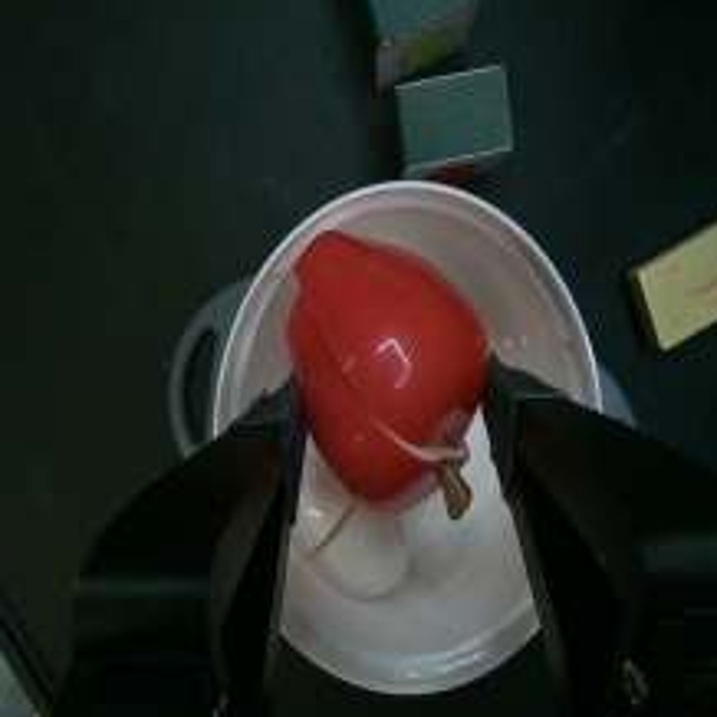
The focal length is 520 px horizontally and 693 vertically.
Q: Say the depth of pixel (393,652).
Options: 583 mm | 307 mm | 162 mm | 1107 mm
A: 162 mm
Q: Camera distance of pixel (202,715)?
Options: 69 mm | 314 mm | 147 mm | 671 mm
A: 69 mm
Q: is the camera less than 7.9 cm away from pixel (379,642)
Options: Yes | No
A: No
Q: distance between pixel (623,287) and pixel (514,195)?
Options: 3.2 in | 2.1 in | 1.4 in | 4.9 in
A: 2.1 in
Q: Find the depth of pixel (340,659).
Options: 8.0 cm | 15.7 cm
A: 15.7 cm
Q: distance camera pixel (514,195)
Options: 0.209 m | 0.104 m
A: 0.209 m
